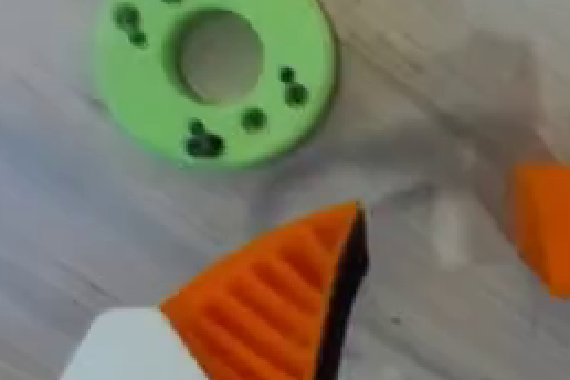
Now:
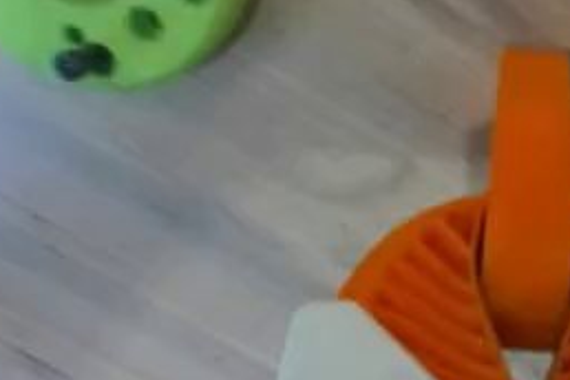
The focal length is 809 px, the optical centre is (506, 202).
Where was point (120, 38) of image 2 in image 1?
[233, 131]
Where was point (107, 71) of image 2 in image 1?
[215, 155]
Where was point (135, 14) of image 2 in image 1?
[249, 113]
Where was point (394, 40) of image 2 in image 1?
[422, 147]
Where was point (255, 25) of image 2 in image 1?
[321, 134]
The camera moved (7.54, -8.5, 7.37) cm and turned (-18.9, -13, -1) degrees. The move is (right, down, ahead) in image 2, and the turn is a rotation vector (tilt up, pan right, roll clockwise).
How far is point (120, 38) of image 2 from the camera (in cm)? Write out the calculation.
Same point in image 1: (233, 131)
Lens distortion: small
With the camera's turn undone = (233, 131) rotated by (18.9, 13, 1) degrees = (417, -150)
Shift in x = 417 - 120 = 297 px
Pixels from centre = 417 - 506 = -89 px
Depth = (focal length * move right - pixels from centre * move ahead) / shift = (809 * 7.54 - (-89) * 7.37) / 297 = (6099.86 - (-655.93)) / 297 = 6755.79 / 297 = 22.7 cm
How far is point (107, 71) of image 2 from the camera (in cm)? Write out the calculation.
Same point in image 1: (215, 155)
Lens distortion: small
With the camera's turn undone = (215, 155) rotated by (18.9, 13, 1) degrees = (400, -123)
Shift in x = 400 - 107 = 293 px
Pixels from centre = 400 - 506 = -106 px
Depth = (focal length * move right - pixels from centre * move ahead) / shift = (809 * 7.54 - (-106) * 7.37) / 293 = (6099.86 - (-781.22)) / 293 = 6881.08 / 293 = 23.5 cm
